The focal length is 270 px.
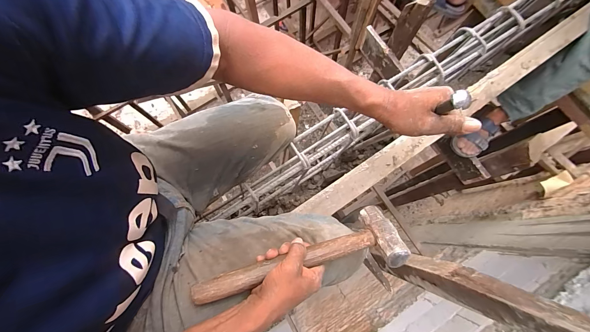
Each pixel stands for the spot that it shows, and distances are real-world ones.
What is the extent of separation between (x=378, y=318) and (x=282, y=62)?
7.306 ft

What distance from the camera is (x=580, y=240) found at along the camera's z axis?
4.496ft

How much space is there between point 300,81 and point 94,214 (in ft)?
0.861

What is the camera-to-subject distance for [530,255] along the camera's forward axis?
5.027 feet

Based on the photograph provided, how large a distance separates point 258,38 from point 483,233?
2518mm

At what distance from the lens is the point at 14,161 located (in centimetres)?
17.3

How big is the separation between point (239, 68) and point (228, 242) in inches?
10.81

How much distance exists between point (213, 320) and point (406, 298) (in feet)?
6.648

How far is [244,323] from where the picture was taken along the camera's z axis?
1.123 ft

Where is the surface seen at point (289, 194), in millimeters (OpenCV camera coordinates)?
(-18, 96, 904)

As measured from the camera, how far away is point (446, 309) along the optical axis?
5.139ft

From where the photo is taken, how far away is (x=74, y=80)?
0.635ft

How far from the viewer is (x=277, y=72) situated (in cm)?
33.3

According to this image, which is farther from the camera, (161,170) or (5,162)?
(161,170)

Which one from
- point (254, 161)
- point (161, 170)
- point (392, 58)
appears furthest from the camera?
point (392, 58)

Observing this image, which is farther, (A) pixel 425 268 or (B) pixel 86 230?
(A) pixel 425 268

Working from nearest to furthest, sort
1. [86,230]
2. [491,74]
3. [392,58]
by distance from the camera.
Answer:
[86,230]
[491,74]
[392,58]

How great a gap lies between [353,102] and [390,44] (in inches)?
33.93

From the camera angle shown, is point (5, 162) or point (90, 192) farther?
point (90, 192)

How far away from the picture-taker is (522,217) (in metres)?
2.036

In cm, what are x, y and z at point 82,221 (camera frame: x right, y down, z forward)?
(-18.0, 4.7, 22.6)

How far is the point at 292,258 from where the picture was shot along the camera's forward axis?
37.2cm

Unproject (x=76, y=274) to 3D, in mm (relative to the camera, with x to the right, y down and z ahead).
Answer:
(-182, 90, 221)
